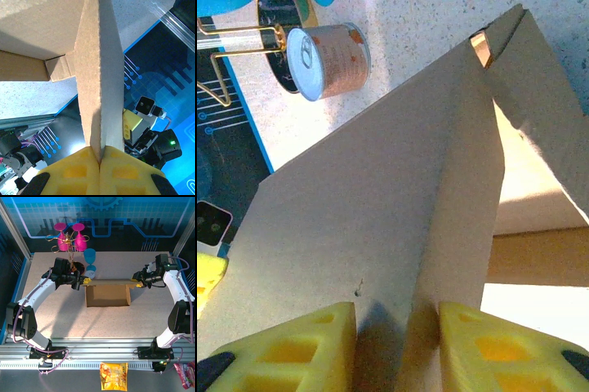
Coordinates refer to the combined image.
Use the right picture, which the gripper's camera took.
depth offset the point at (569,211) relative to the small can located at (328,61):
-8.8 centimetres
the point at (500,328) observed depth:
7.2 centimetres
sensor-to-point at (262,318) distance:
15.6 centimetres
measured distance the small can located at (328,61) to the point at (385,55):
5.9 centimetres
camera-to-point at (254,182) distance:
82.5 centimetres
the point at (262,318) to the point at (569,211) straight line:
21.5 centimetres
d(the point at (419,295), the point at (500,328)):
2.2 centimetres
